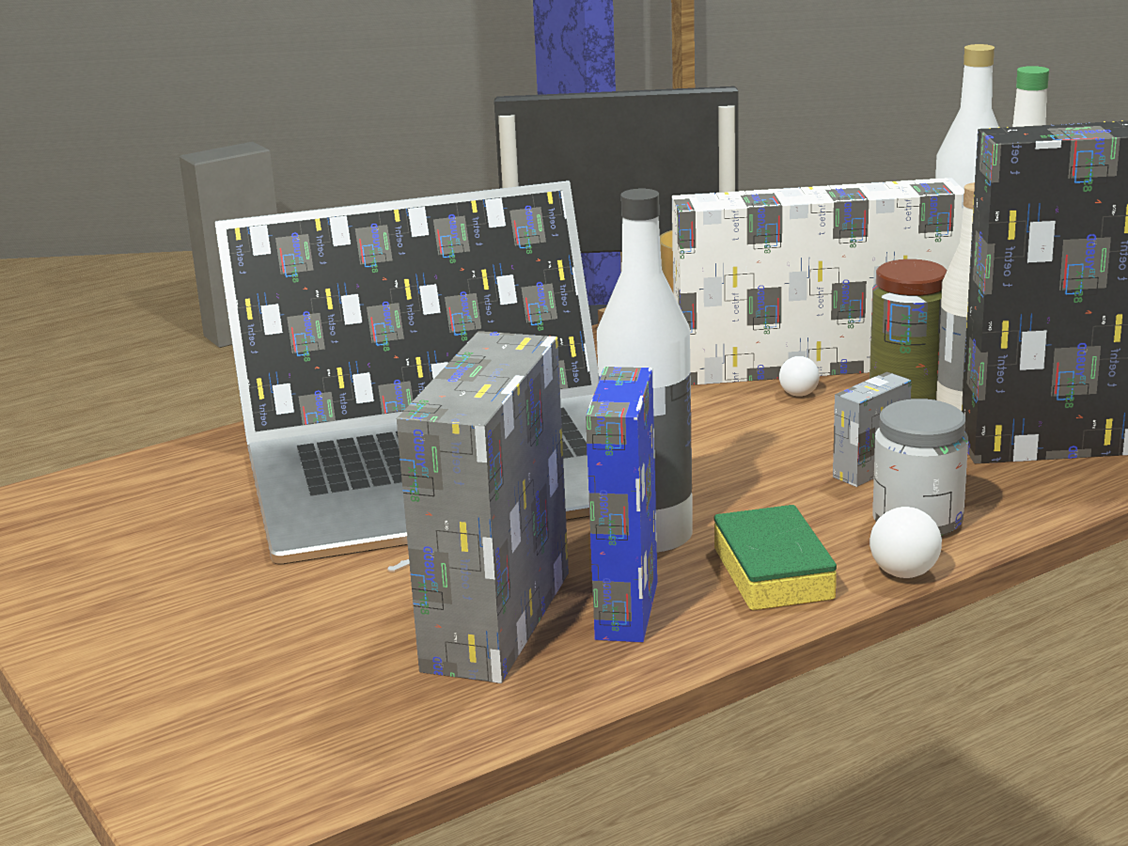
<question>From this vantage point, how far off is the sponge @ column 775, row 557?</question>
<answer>1.38 metres</answer>
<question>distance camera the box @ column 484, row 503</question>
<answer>1.23 metres</answer>
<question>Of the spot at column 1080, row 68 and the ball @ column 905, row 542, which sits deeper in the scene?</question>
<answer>The spot at column 1080, row 68</answer>
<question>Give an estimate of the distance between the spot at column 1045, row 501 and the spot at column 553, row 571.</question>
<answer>0.45 metres</answer>
